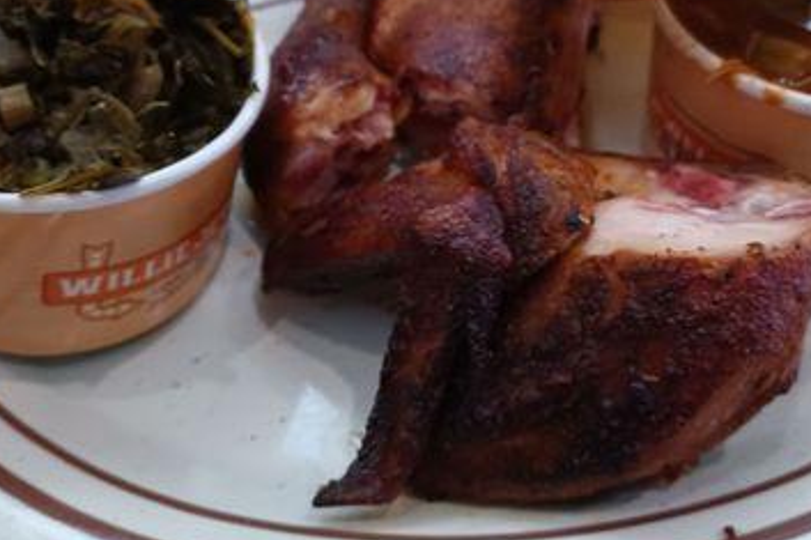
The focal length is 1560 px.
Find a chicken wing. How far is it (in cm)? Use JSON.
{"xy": [437, 272], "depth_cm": 36.1}
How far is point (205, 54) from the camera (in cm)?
40.1
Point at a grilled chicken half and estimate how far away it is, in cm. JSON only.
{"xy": [642, 336], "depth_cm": 35.3}
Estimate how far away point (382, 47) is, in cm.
45.3
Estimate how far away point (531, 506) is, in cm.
36.4
